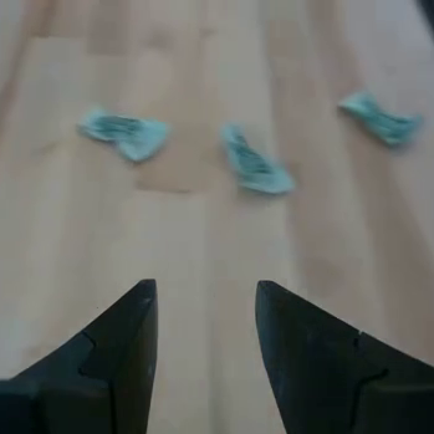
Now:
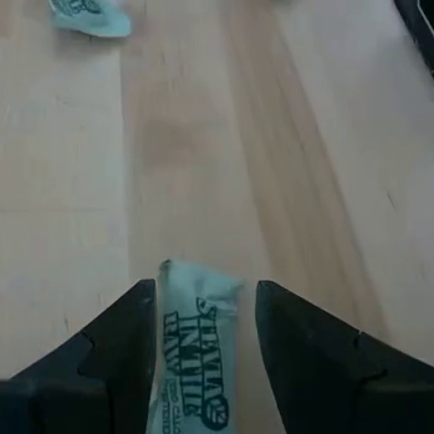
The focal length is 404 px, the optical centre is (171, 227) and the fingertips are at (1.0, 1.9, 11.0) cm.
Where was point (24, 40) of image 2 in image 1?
[219, 193]
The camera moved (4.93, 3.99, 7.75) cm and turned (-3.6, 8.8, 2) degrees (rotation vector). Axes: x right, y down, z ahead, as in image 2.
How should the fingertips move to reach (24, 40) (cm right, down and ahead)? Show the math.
Same point in image 1: (219, 193)
Lens distortion: small
With the camera's turn undone = (219, 193) rotated by (3.6, -8.8, -2) degrees = (155, 167)
Shift in x = 155 - 24 = 131 px
Pixels from centre = 155 - 171 = -16 px
Depth = (focal length × move right - pixels from centre × move ahead) / shift = (404 × 4.93 - (-16) × 7.75) / 131 = (1991.72 - (-124)) / 131 = 2115.72 / 131 = 16.2 cm
Right of the camera = (x - centre x) × depth / focal length = (24 - 171) × 16.2 / 404 = -5.9 cm
Down from the camera = (y - centre y) × depth / focal length = (40 - 227) × 16.2 / 404 = -7.5 cm
Offset = (right, down, depth) - fingertips = (-5.9, -7.5, 16.2) - (1.0, 1.9, 11.0) = (-6.9, -9.4, 5.2) cm
Is that point where the fingertips would close? no
